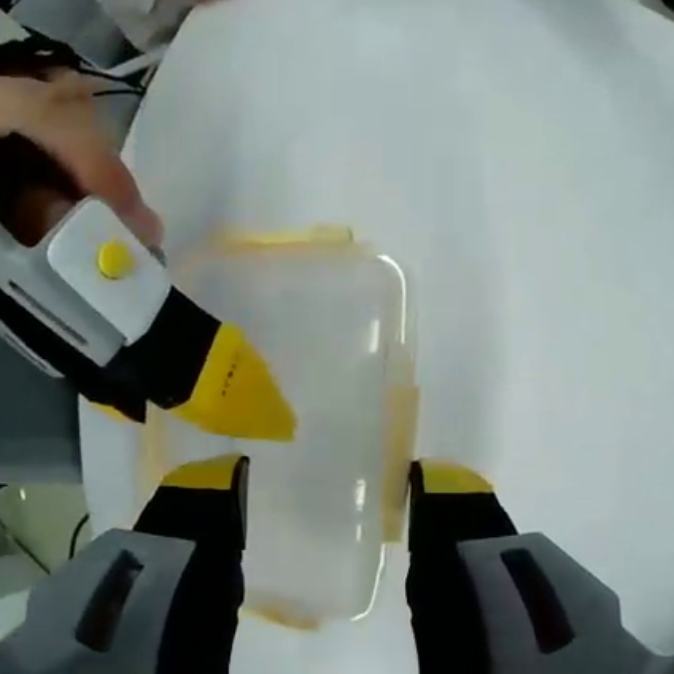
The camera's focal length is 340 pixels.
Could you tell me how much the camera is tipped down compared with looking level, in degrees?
77
